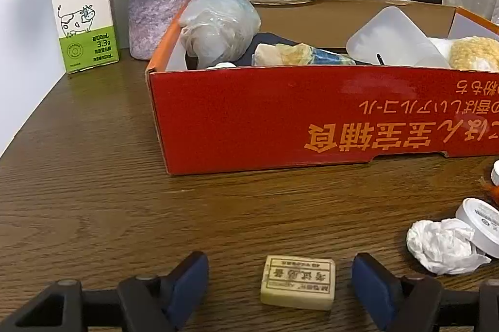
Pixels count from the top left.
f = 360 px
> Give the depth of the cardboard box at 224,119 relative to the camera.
Around 20.2 cm.
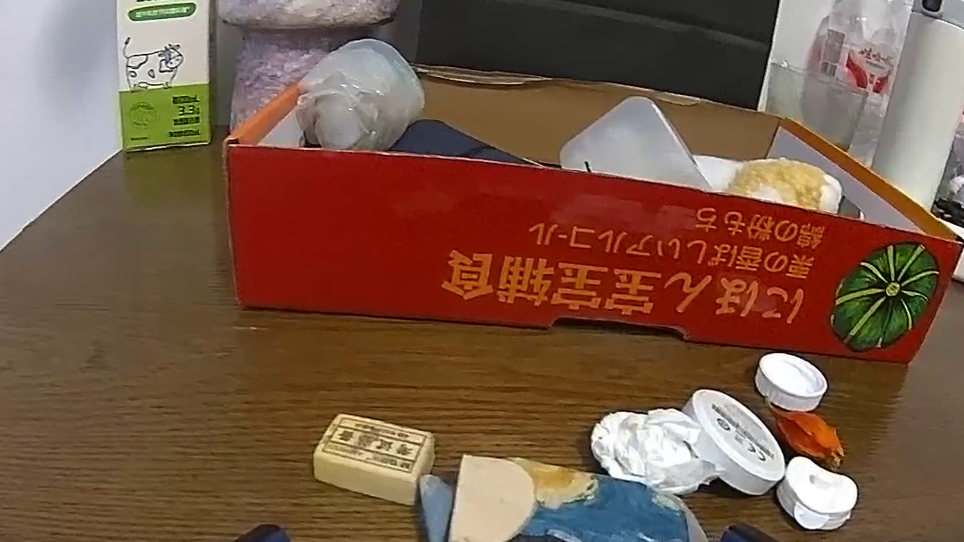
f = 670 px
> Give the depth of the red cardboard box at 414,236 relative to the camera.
Around 25.0 cm.
